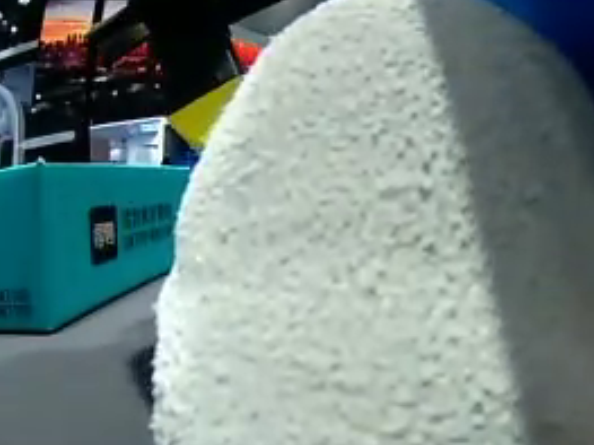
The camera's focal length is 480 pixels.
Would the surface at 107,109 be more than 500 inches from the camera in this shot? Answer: No
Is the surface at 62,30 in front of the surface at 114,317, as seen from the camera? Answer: No
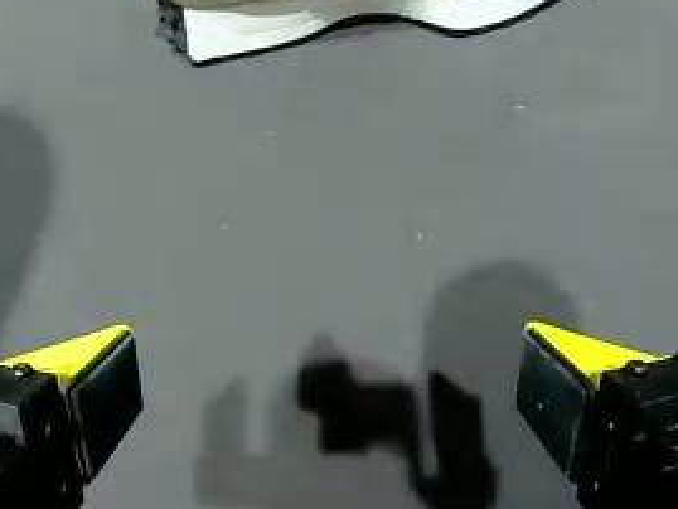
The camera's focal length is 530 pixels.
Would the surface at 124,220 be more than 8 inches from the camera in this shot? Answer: Yes
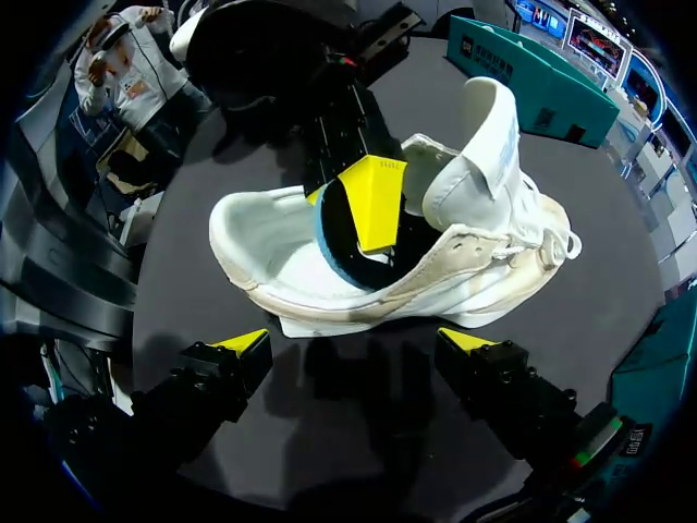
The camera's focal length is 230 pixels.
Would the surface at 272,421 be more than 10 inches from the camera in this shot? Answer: No
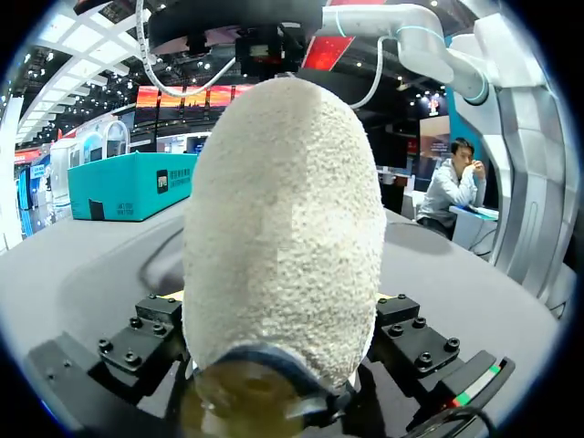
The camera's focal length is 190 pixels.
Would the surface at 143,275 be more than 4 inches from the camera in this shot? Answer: Yes
